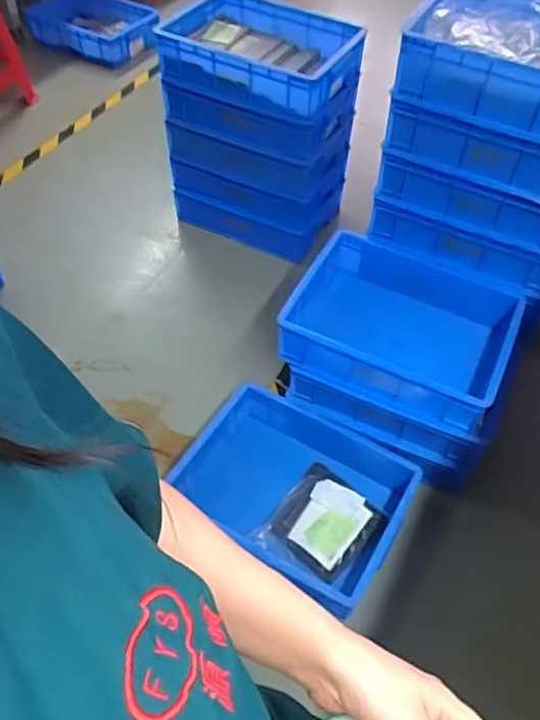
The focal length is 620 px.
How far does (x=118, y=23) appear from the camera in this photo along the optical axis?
2195 millimetres

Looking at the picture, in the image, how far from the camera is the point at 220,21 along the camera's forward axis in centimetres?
146.9

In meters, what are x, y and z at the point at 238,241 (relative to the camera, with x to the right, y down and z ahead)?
(-0.083, -0.324, 1.687)

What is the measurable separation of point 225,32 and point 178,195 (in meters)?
0.419

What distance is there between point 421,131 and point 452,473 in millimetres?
696

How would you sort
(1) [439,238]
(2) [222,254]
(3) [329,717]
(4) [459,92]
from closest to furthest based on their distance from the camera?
(3) [329,717] → (4) [459,92] → (1) [439,238] → (2) [222,254]

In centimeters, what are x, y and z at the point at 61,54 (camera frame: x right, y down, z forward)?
(-72.1, -106.8, 220.7)

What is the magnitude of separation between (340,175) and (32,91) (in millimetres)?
1073

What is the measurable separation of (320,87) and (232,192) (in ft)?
1.211

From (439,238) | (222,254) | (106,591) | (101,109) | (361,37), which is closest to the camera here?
(106,591)

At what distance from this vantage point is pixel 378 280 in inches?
51.37

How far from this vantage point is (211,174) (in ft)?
5.160

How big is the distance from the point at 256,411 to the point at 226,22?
36.50 inches

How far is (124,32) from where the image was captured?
218.7cm

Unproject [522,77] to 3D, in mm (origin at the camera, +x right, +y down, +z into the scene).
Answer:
(382, -428, 910)

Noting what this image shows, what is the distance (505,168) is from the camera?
40.60 inches

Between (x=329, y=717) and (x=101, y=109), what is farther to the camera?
(x=101, y=109)

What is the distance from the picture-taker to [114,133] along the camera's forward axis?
6.451 ft

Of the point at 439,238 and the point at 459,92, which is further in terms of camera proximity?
the point at 439,238

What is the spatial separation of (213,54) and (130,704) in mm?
1350

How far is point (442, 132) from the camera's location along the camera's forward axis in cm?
105.0

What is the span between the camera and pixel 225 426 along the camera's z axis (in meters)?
1.256

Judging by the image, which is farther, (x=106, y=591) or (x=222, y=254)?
(x=222, y=254)
